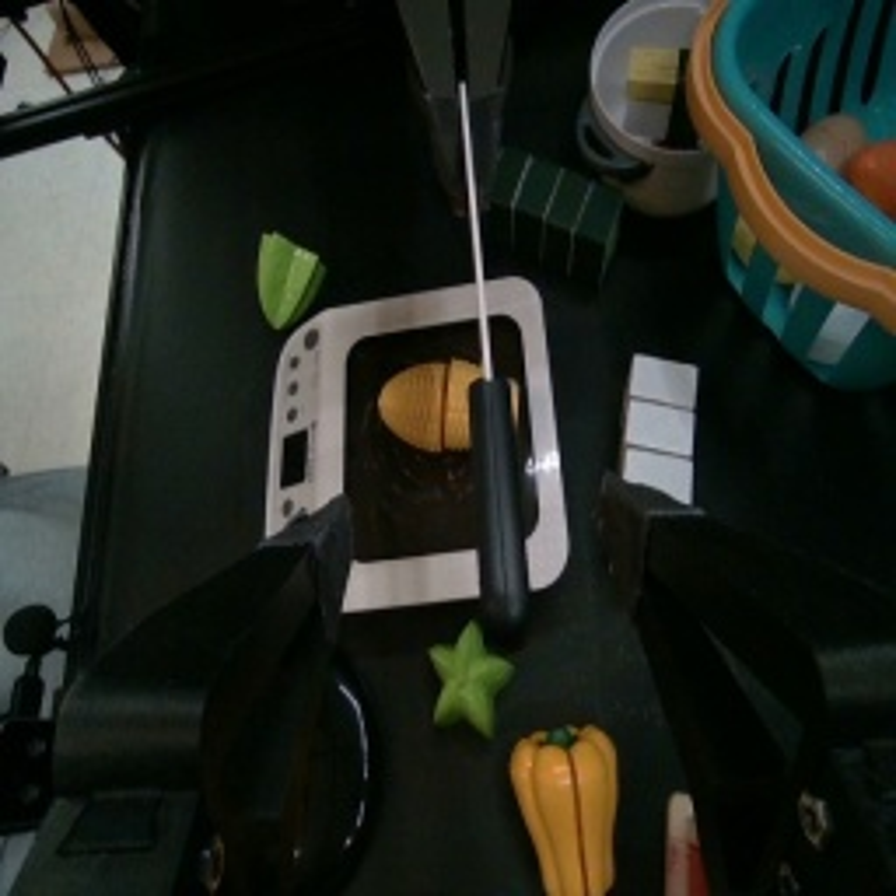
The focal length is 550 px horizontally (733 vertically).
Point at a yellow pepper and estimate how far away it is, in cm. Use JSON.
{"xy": [565, 782], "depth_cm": 25.9}
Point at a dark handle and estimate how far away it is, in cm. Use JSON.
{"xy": [596, 148], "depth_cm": 37.1}
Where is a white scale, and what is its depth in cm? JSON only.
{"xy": [414, 530], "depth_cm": 31.7}
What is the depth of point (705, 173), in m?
0.357
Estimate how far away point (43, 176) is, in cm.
160.6
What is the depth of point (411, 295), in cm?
36.8
